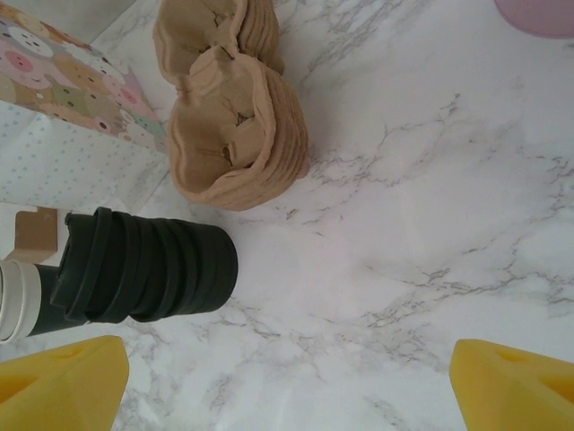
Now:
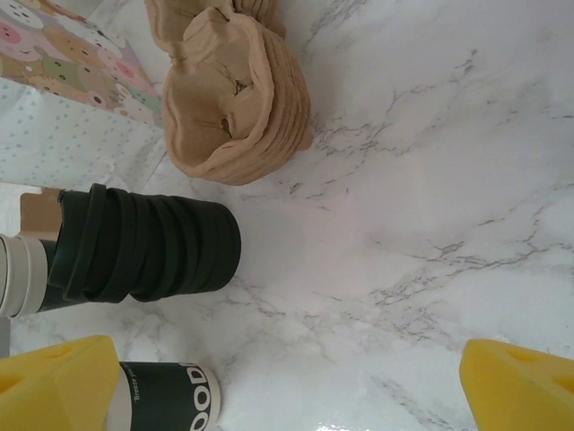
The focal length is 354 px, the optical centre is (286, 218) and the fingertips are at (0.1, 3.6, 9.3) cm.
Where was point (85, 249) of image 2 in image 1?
[91, 271]
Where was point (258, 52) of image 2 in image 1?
[262, 90]
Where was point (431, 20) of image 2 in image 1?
[419, 64]
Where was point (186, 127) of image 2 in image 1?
[189, 156]
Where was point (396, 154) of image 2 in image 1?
[387, 185]
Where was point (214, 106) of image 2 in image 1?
[216, 135]
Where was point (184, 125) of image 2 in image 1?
[188, 153]
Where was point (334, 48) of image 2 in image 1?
[330, 84]
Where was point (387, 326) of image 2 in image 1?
[378, 348]
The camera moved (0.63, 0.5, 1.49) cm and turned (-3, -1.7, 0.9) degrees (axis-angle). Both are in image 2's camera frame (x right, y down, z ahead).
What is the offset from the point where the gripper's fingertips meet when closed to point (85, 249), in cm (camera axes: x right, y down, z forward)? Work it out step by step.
Match in image 1: (91, 271)
Lens distortion: small
Without the rotation = (91, 271) rotated by (3, 1.7, -0.9) degrees = (106, 254)
Parallax in x = 106 − 85 = 21 px
Pixels from centre = 106 − 286 = -180 px
Depth = (focal length × move right − pixels from centre × move ahead) ÷ parallax = (354 × 0.63 − (-180) × 1.49) ÷ 21 = (223.02 − (-268.2)) ÷ 21 = 491.22 ÷ 21 = 23.4 cm
Right of the camera = (x − centre x) × depth ÷ focal length = (85 − 286) × 23.4 ÷ 354 = -13.3 cm
Down from the camera = (y − centre y) × depth ÷ focal length = (249 − 218) × 23.4 ÷ 354 = 2.0 cm
From the fingertips = (right, down, depth) − fingertips = (-13.3, 2.0, 23.4) − (0.1, 3.6, 9.3) = (-13.4, -1.6, 14.1) cm
Between the fingers? no
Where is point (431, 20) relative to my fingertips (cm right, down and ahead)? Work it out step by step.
Match in image 1: (419, 64)
Lens distortion: small, but the parallax is too slight for a reliable depth
Estimated depth ≈ 24.3 cm
Right of the camera ≈ 10.1 cm
Down from the camera ≈ -13.8 cm
From the fingertips = (right, down, depth) − fingertips = (10.1, -13.8, 24.3) − (0.1, 3.6, 9.3) = (10.0, -17.4, 15.0) cm
Between the fingers? no
